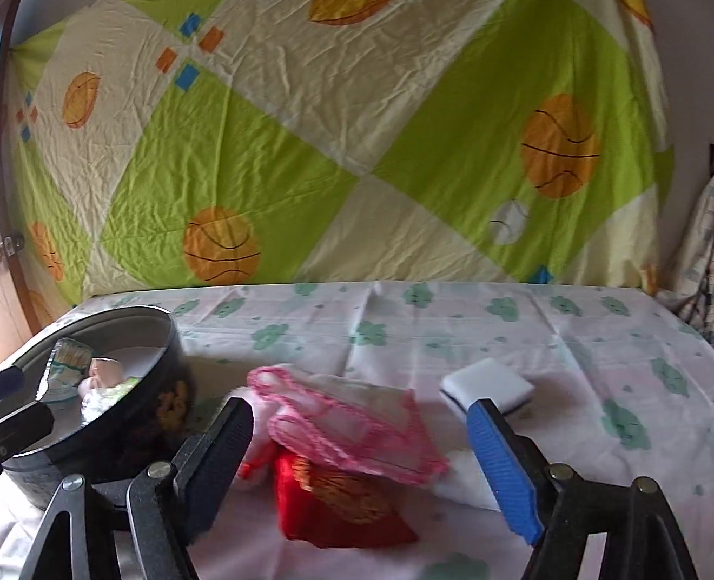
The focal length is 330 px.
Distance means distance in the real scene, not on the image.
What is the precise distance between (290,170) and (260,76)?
15.3 cm

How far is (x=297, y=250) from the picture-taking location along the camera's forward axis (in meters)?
0.517

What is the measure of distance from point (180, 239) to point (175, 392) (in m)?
0.352

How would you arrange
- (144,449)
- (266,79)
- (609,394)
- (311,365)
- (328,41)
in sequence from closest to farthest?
(144,449)
(609,394)
(311,365)
(328,41)
(266,79)

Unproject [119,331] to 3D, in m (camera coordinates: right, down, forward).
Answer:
(-0.317, 0.049, 0.358)

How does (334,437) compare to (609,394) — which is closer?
(334,437)

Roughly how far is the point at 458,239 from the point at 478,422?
0.415 meters

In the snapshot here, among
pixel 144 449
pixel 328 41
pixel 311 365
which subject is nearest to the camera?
pixel 144 449

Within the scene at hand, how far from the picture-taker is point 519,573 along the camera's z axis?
0.115 meters

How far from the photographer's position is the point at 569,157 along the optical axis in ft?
1.272

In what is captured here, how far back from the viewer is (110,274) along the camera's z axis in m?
0.572

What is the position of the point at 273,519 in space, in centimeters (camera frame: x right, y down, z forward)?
(-5.3, 14.3, 16.8)

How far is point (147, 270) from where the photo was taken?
1.822 ft

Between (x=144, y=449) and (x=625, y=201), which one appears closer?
(x=144, y=449)

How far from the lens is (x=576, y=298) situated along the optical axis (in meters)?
0.413

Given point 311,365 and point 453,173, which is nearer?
point 311,365

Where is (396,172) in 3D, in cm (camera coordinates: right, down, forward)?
(5.5, -16.6, 44.5)

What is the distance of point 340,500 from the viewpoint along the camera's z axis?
0.140 metres

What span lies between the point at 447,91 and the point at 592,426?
421mm

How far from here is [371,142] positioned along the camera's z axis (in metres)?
0.421

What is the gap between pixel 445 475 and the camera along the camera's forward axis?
0.165 meters

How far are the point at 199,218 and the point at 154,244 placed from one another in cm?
12.2

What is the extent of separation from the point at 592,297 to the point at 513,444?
45.5 centimetres
